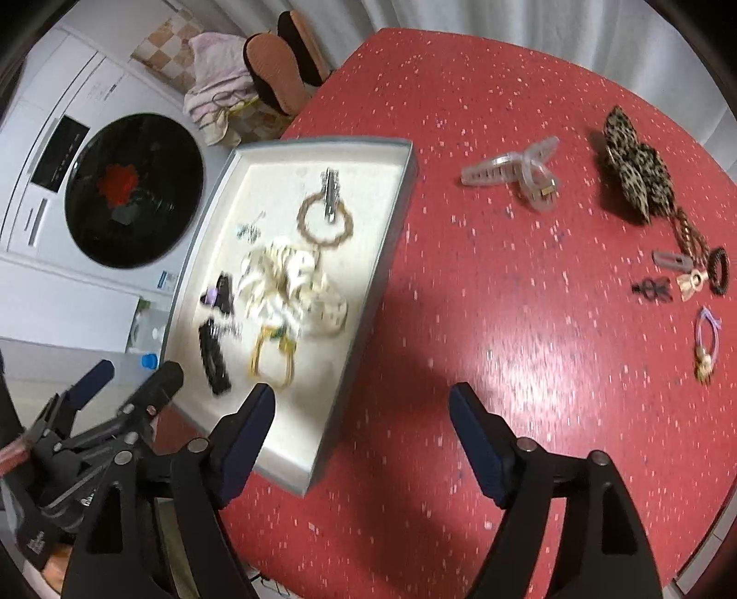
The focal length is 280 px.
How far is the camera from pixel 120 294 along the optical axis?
688 mm

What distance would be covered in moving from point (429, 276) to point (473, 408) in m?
0.132

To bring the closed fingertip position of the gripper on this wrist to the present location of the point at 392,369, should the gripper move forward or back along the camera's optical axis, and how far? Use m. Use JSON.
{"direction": "forward", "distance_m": 0.078}

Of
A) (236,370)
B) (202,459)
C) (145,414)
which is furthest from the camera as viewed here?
(236,370)

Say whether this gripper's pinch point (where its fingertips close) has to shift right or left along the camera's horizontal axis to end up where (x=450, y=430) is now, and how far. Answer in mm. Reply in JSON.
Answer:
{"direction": "right", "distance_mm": 63}

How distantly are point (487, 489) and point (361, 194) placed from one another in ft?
0.761

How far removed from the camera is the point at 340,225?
234mm

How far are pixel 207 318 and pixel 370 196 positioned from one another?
0.679ft

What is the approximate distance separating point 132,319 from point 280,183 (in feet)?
2.968

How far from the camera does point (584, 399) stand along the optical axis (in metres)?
0.155

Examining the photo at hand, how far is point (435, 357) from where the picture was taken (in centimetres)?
19.8

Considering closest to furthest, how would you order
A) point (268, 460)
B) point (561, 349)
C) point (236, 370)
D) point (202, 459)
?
point (202, 459)
point (561, 349)
point (268, 460)
point (236, 370)

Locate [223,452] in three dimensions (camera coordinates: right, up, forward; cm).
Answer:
(-4.1, -4.1, 7.0)

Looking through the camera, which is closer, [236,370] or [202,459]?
[202,459]

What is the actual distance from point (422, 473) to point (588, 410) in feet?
0.451

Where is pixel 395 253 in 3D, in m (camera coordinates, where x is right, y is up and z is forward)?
(0.027, 0.049, 0.219)

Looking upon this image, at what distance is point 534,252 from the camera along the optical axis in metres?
0.184

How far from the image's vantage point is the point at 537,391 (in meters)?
0.170

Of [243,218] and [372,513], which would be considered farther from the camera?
[243,218]

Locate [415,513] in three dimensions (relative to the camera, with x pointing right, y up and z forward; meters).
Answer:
(0.043, -0.157, 0.182)

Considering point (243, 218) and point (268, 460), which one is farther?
point (243, 218)

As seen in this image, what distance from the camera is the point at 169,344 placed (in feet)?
0.840

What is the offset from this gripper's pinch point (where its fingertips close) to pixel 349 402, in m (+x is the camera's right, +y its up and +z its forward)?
(-0.010, -0.031, 0.085)

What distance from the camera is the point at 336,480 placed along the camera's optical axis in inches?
8.17

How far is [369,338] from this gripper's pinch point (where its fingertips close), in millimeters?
88

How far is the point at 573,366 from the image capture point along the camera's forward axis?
0.162 meters

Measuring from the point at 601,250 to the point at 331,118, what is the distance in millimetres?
304
